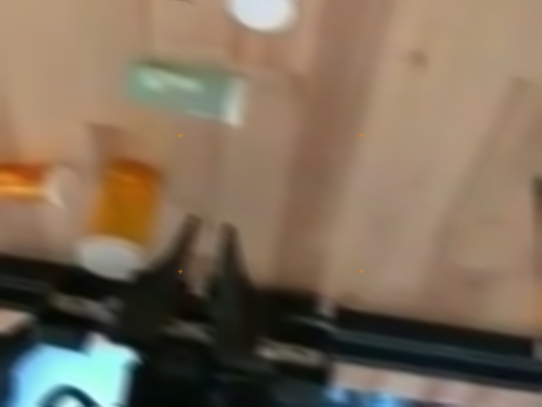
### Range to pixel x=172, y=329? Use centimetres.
~50.7 cm

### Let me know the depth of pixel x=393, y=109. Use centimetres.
~44.9 cm

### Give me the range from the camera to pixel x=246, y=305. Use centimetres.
~49.8 cm

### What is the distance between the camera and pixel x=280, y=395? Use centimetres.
~49.9 cm

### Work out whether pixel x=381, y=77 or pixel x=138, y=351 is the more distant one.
pixel x=138, y=351

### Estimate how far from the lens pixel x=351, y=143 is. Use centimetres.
~48.3 cm

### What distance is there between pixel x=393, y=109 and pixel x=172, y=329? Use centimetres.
~19.3 cm

